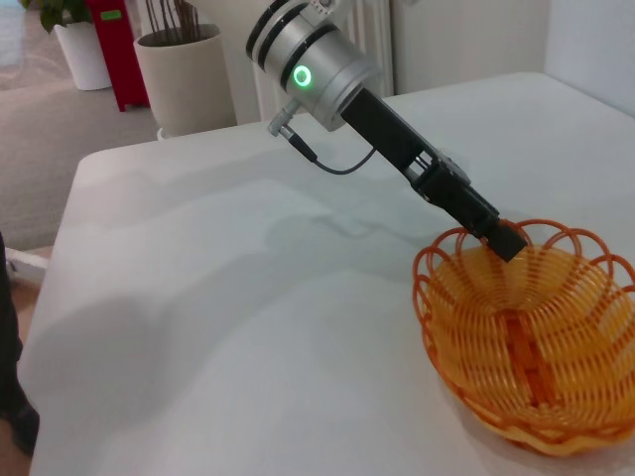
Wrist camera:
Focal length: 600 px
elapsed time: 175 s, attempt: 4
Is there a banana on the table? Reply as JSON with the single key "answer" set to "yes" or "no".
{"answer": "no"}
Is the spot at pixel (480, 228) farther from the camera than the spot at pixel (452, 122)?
No.
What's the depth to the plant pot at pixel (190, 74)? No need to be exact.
172 cm.
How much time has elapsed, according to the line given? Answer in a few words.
175 s
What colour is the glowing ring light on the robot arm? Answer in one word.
Green
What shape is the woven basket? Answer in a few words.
Round, with a looped rim
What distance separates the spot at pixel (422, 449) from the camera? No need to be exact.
31 cm.
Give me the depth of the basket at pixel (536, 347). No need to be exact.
35 cm.
